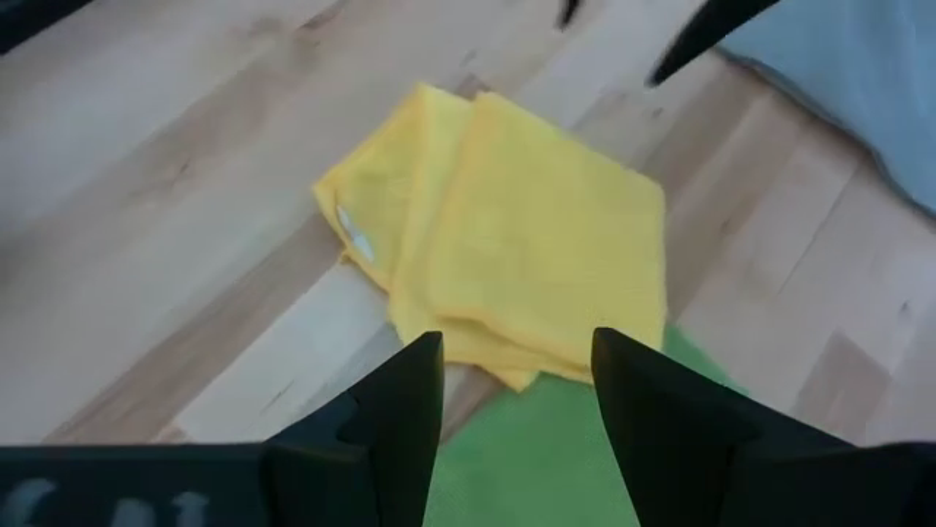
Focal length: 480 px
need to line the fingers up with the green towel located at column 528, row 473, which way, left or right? Right
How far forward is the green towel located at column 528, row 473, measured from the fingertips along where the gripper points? About 4.1 inches
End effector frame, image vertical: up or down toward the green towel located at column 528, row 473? Down
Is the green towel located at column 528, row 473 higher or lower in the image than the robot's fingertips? Lower
